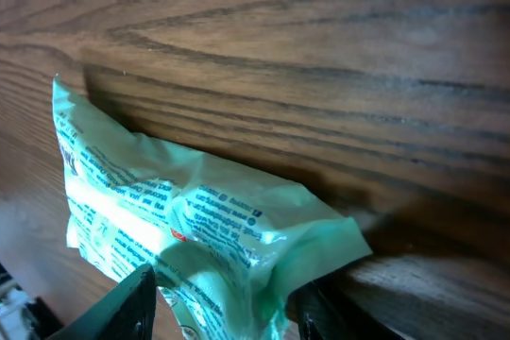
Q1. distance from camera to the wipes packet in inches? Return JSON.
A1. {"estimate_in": 3.1}

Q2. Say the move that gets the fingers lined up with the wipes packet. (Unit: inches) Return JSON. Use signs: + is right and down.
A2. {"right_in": 0.1, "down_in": -0.9}

